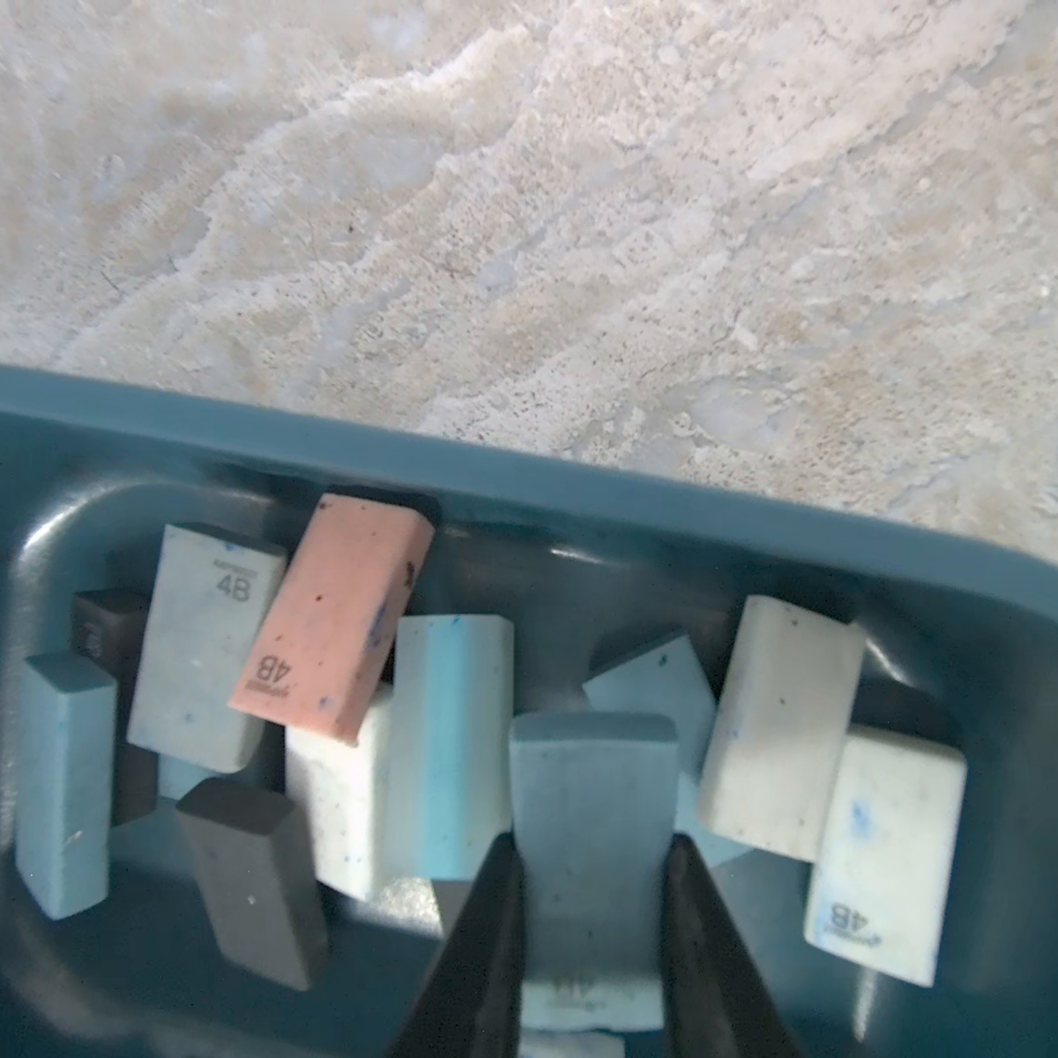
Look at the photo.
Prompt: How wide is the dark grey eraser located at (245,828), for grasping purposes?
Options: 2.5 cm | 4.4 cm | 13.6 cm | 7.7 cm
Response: 2.5 cm

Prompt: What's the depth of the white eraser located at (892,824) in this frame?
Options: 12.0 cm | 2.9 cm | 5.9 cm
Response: 12.0 cm

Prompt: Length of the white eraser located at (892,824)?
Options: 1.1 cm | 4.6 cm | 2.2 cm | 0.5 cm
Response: 4.6 cm

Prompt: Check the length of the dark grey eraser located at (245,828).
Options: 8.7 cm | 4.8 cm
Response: 4.8 cm

